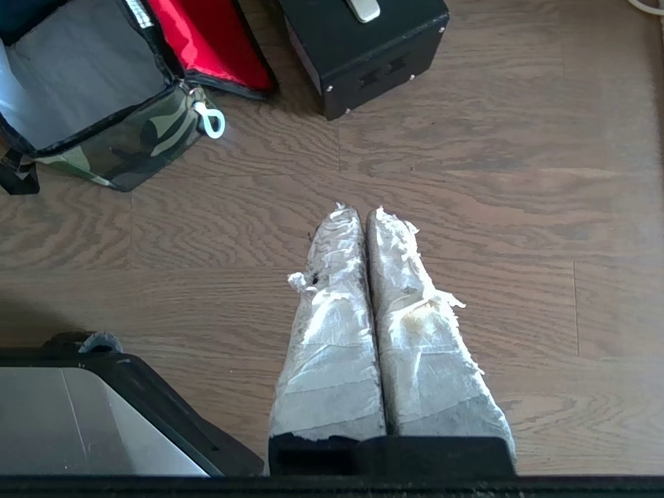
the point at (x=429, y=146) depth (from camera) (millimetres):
637
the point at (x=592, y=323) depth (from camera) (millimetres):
607
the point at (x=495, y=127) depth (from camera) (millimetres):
636
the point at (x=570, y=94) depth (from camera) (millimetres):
637
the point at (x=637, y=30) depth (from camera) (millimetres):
641
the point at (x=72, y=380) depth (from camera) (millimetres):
387
